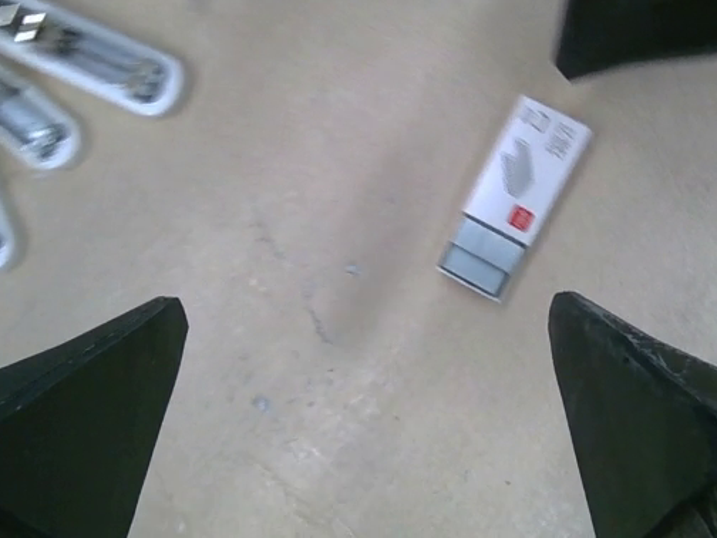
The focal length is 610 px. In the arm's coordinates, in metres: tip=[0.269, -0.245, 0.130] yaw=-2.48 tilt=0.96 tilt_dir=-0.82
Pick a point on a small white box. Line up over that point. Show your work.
Small white box: at (542, 143)
Going straight down, the gripper lands at: (412, 293)
Gap right in the image ≈ 0.055 m
Gap up in the image ≈ 0.061 m
Image right, in the arm's axes = (cos(yaw), sin(yaw)) = (cos(-2.48), sin(-2.48)) = (-0.789, -0.614)
Image up, in the arm's axes = (-sin(yaw), cos(yaw)) = (0.614, -0.789)
Move = gap right × image right + gap up × image up = 0.055 × (-0.789, -0.614) + 0.061 × (0.614, -0.789) = (-0.006, -0.082) m
New position = tip + move = (0.269, -0.245) + (-0.006, -0.082) = (0.263, -0.327) m
Length of the move = √((-0.006)² + (-0.082)²) = 0.082 m
Already lined up (within 0.02 m)? 0.082 ≥ 0.02, so no
